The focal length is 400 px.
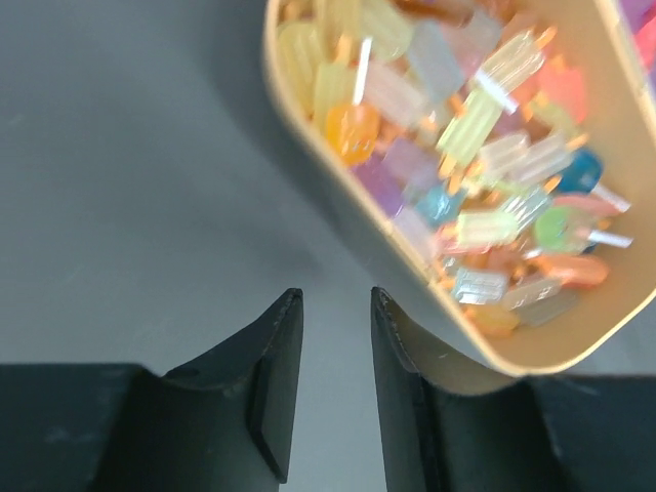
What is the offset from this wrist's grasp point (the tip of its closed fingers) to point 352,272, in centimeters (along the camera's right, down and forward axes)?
(0.8, -0.8, 3.3)

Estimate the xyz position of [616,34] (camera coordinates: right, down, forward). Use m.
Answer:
(0.094, -0.070, 0.131)

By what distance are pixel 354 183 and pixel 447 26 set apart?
6.6 centimetres

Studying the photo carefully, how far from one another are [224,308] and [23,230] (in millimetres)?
80

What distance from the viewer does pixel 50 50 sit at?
0.435 ft

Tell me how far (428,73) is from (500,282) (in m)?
0.097

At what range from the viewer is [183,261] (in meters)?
0.163

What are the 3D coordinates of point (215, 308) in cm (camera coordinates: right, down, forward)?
(-5.1, 2.6, 17.2)

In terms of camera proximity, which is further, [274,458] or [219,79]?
[219,79]

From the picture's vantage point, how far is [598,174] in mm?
175

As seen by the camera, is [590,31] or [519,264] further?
[519,264]

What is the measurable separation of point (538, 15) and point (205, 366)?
161mm

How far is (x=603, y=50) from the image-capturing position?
0.138 meters

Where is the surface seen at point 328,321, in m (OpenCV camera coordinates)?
(-0.002, 0.035, 0.187)

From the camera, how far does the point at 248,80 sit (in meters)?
0.149

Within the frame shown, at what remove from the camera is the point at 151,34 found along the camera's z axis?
0.451 feet

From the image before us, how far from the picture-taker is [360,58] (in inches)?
5.24

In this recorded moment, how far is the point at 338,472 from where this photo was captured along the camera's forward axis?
0.215 meters

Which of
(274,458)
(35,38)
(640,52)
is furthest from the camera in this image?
(640,52)

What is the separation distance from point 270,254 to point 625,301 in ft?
0.511

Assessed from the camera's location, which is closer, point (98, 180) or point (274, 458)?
point (274, 458)

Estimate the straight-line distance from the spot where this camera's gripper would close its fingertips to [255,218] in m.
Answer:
0.047

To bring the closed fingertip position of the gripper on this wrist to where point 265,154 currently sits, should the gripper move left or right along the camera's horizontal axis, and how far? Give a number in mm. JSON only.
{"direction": "left", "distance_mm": 28}

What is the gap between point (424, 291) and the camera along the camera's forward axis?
19.4 centimetres

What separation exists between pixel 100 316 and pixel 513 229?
17.7 cm

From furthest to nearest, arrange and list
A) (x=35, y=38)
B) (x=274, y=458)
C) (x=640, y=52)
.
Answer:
(x=640, y=52) → (x=35, y=38) → (x=274, y=458)

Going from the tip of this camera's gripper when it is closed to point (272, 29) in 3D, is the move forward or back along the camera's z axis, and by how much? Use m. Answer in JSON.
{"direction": "back", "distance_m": 0.042}
